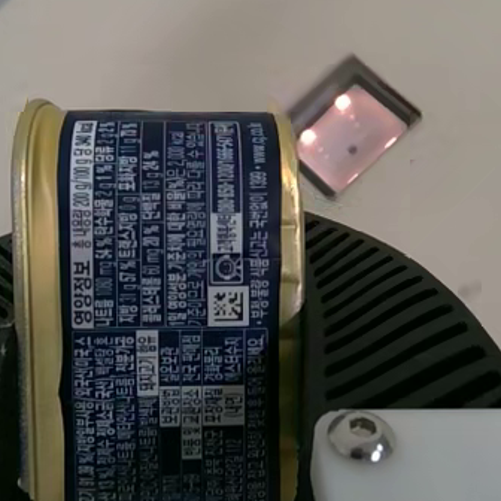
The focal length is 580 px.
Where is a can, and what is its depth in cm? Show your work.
Position in the image: (172, 351)
Edges: (20, 344), (297, 344)
Apparent size = 297 - 20 = 277 px
Real size ~ 4.6 cm
Distance from the camera = focal length * real size / apparent size = 580 * 4.6 / 277 = 9.6 cm
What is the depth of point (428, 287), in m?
0.104
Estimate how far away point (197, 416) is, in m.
0.098
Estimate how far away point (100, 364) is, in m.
0.096
